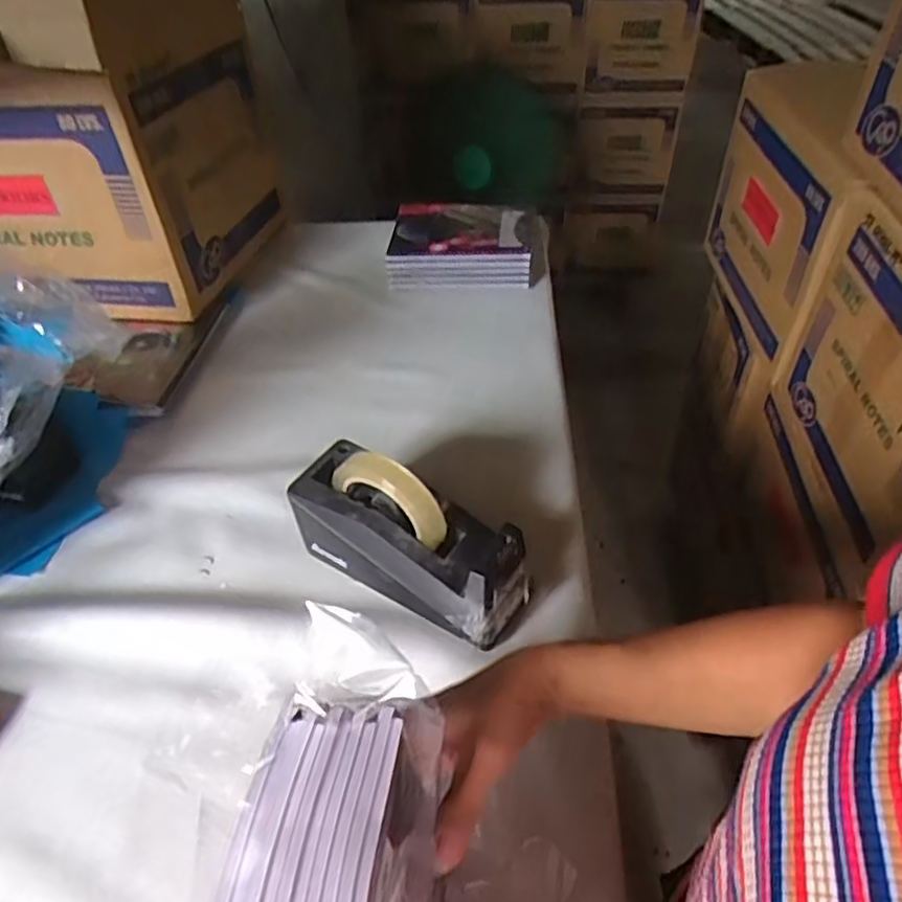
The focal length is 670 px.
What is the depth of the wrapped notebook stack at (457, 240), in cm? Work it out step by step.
Edges: (388, 244), (547, 246)
Actual span ≈ 23.2 cm
Apparent span = √((547 − 388)² + (246 − 244)²) = 159 px
Depth = focal length × actual span / apparent span = 670 × 23.2 / 159 = 97.8 cm
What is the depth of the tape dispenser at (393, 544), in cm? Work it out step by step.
Edges: (295, 478), (527, 603)
Actual span ≈ 21.9 cm
Apparent span = √((527 − 295)² + (603 − 478)²) = 264 px
Depth = focal length × actual span / apparent span = 670 × 21.9 / 264 = 55.6 cm
